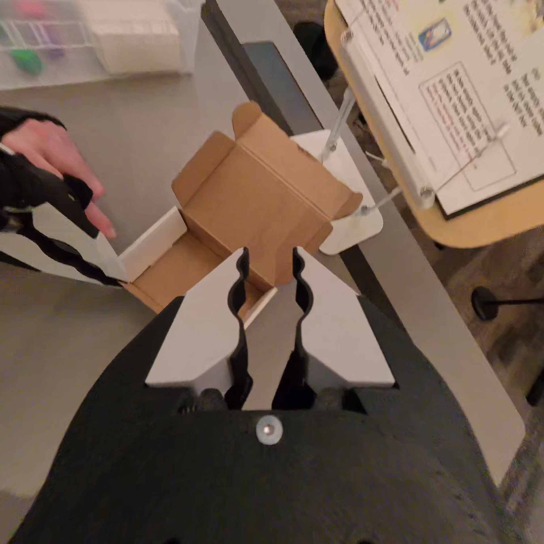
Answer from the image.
Give me the depth of point x=514, y=482. Report lengths in mm. Somewhere near 1421 millimetres.
Give me the depth of point x=84, y=498. Report lengths in mm. Somewhere near 40 millimetres.
Give me the depth of point x=489, y=351. Report lengths in mm. Somewhere near 1574 millimetres.
Give me the depth of point x=433, y=373. Report lengths in mm. Somewhere near 65 millimetres.
Give me the depth of point x=23, y=37. Report lengths in mm. Somewhere near 249 millimetres.
Give me the depth of point x=214, y=58. Report lengths in mm. Somewhere near 402 millimetres.
Point x=489, y=351 is how far from point x=214, y=58 (mm)? About 2187 millimetres apart.
